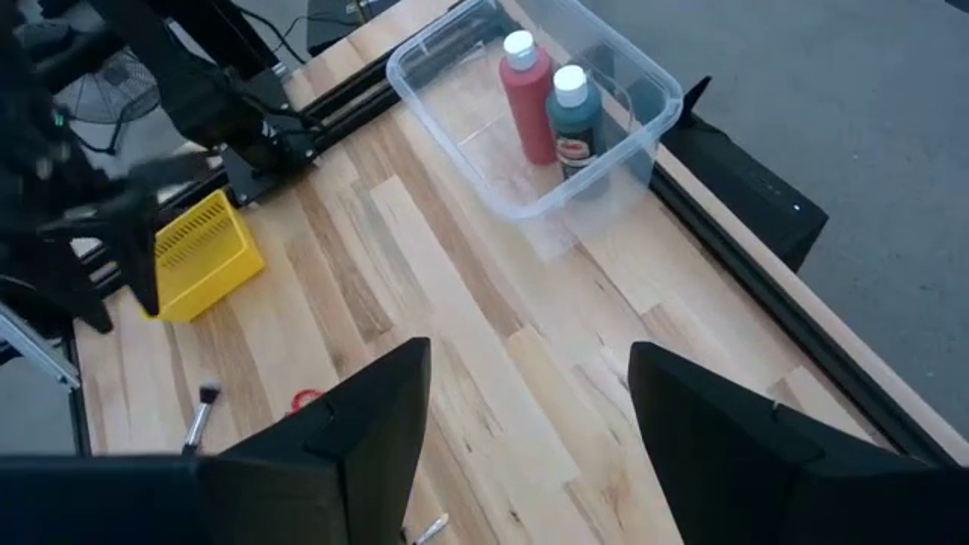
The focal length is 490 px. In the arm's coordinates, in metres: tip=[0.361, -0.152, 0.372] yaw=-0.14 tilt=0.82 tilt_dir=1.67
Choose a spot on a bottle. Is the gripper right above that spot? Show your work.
Bottle: pixel (526, 61)
Spot straight below the gripper: (601, 469)
Error right in the image: about -0.030 m
Error up in the image: about 0.342 m
Image right, in the arm's axes = (cos(yaw), sin(yaw)) = (cos(-0.14), sin(-0.14)) = (0.990, -0.140)
Image up, in the arm's axes = (-sin(yaw), cos(yaw)) = (0.140, 0.990)
Move = error right * image right + error up * image up = -0.030 * (0.990, -0.140) + 0.342 * (0.140, 0.990) = (0.018, 0.343) m
Target = tip + move = (0.361, -0.152) + (0.018, 0.343) = (0.379, 0.191) m
Length of the move = sqrt(0.018^2 + 0.343^2) = 0.343 m
Lined up (within 0.02 m)? 0.343 >= 0.02, so no
